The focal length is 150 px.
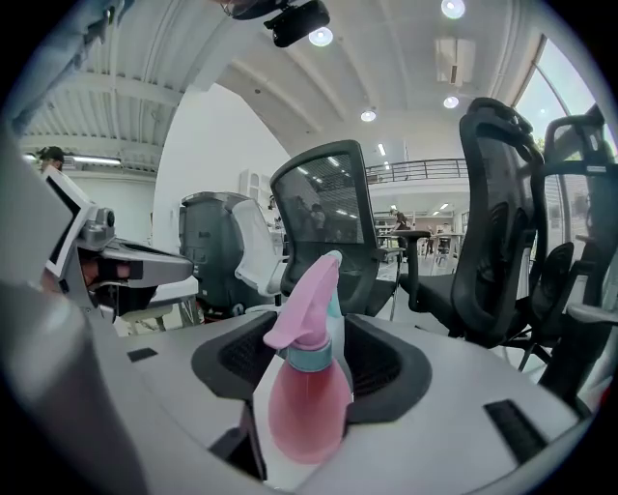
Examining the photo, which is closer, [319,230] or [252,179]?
[319,230]

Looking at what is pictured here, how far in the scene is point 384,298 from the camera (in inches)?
22.87

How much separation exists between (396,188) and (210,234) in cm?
398.4

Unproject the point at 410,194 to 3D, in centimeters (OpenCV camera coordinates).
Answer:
(251.1, -126.7, 309.5)

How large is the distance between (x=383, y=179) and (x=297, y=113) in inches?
138.66

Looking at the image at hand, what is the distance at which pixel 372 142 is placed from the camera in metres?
4.022

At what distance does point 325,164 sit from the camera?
43.4 cm

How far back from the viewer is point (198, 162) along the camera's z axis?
1.461m

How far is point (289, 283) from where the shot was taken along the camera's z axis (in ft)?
2.249

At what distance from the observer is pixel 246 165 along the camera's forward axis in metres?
2.343

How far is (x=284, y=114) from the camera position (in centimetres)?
395.2

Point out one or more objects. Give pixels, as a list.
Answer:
- spray bottle (307, 407)

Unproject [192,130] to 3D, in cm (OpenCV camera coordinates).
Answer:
(-146.1, -145.5, 124.9)

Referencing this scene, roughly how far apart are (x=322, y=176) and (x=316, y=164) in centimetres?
4.4

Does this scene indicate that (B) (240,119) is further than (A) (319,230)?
Yes

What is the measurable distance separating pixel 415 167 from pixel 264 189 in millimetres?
4144

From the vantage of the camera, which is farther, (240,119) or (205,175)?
(240,119)

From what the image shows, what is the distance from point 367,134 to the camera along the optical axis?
157.01 inches
